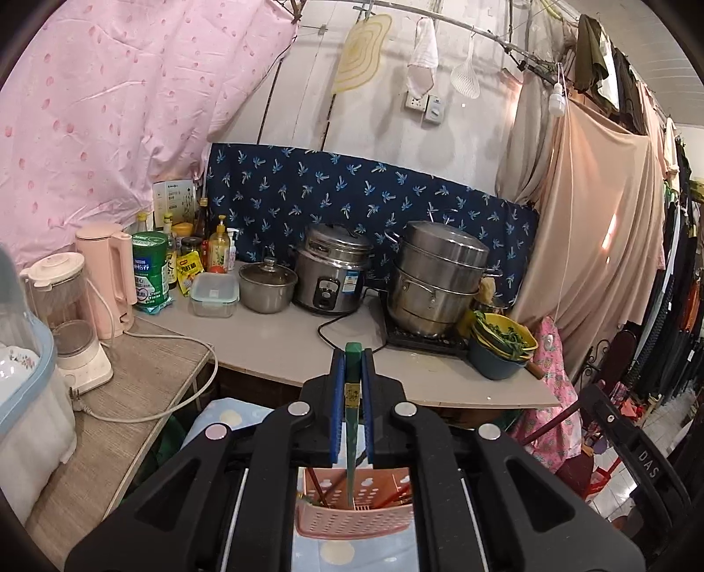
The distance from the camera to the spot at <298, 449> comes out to 6.4 cm.
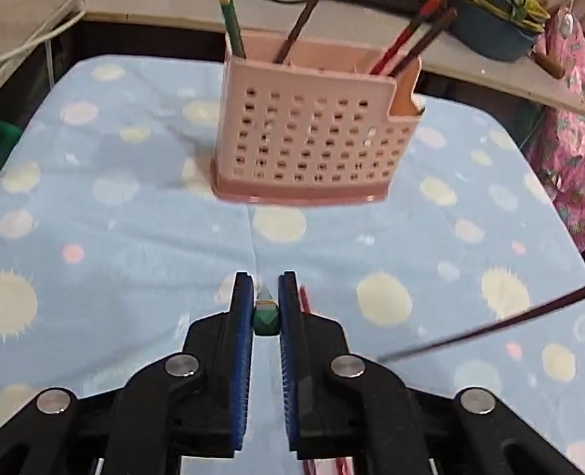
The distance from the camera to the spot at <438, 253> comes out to 40.8 cm.
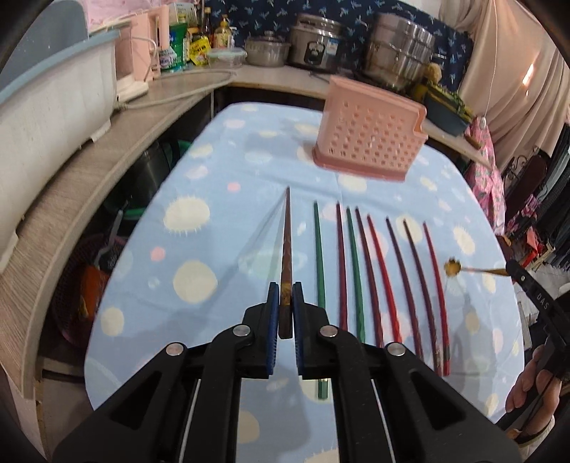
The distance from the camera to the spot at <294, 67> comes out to 73.6 cm.
